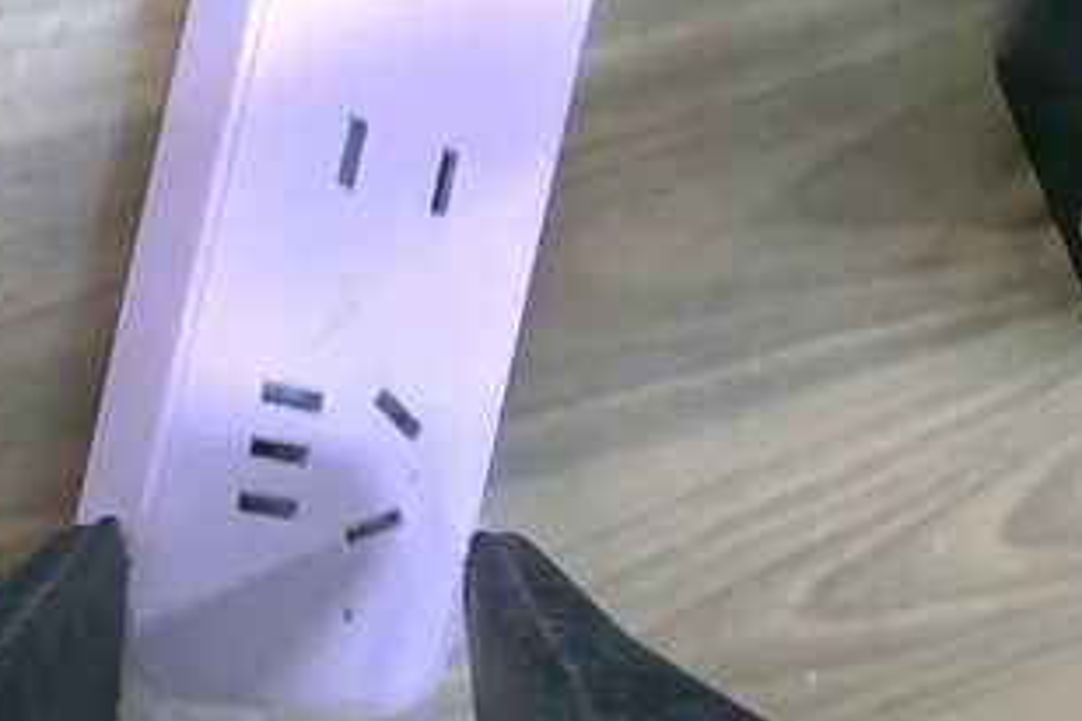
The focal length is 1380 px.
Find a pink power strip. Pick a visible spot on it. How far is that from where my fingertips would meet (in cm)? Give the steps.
Where the fingertips would meet: at (295, 553), depth ≈ 14.9 cm
Pink power strip: at (390, 1), depth ≈ 15.6 cm
Ahead = object depth − fingertip depth = 15.6 − 14.9 = 0.7 cm
Right of the fingertips ≈ 1.1 cm
Down from the fingertips ≈ -6.2 cm
Straight-line distance = √(ahead² + right² + down²) = √(0.7² + 1.1² + (-6.2)²) = 6.3 cm
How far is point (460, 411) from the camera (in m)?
0.166
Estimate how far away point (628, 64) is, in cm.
20.2
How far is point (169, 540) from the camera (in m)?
0.153
